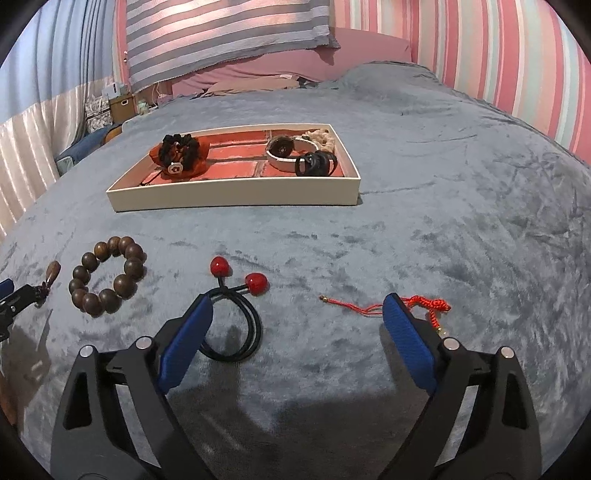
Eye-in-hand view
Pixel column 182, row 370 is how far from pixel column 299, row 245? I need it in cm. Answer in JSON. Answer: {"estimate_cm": 15}
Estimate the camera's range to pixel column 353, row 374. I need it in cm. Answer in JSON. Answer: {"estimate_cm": 11}
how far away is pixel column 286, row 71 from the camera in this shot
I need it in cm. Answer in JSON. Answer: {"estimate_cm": 142}
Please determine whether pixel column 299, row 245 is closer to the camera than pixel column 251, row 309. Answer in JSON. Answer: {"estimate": false}
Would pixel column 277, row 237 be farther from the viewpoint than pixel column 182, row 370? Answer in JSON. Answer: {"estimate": true}
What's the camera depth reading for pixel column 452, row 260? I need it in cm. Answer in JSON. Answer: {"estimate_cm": 17}
